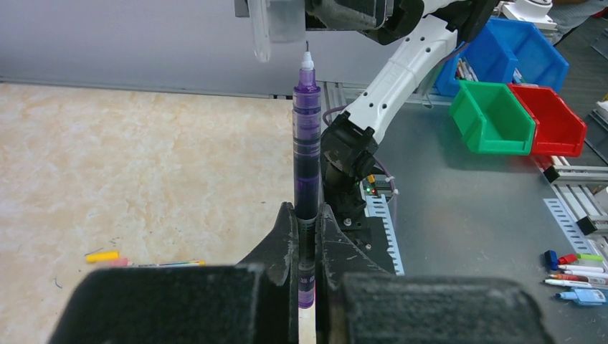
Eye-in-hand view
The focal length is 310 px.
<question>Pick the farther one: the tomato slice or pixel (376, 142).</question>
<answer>I can't spot any tomato slice.</answer>
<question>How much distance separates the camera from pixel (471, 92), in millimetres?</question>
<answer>721 millimetres.</answer>
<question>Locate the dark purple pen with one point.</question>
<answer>(307, 143)</answer>
